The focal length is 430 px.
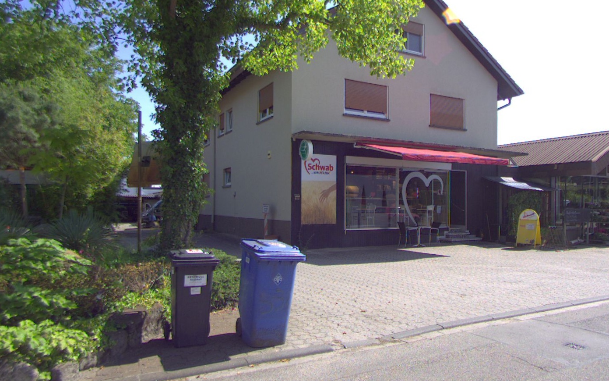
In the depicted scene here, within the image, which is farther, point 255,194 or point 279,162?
point 255,194

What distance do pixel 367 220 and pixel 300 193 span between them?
12.2 feet

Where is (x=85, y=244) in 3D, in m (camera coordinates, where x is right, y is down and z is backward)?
(-3.46, 0.81, -6.85)

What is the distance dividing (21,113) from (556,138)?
22.7 metres

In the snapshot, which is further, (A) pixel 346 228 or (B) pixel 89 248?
(A) pixel 346 228

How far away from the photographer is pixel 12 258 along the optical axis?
4949 mm

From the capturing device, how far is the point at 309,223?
14353 millimetres

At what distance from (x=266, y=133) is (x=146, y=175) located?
804 cm

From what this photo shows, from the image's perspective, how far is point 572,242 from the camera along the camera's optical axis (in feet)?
52.5

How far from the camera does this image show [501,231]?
18.6 m

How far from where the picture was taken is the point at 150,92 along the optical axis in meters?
7.68

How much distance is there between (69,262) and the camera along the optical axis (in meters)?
5.22

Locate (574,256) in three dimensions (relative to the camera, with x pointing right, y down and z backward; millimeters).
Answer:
(8056, 1898, -12668)

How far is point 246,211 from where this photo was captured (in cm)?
1760

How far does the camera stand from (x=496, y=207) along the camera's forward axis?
18736mm

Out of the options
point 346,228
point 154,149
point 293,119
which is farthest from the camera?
point 346,228

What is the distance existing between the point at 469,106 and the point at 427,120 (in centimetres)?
251

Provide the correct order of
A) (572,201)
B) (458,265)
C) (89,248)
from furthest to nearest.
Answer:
(572,201) > (458,265) > (89,248)

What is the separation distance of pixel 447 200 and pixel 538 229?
12.1ft

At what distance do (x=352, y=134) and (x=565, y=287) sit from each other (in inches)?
311

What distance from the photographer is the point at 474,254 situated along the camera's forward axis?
12772 millimetres

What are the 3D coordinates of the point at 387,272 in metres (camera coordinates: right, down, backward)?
(1.86, 1.77, -9.59)

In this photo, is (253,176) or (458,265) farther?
(253,176)
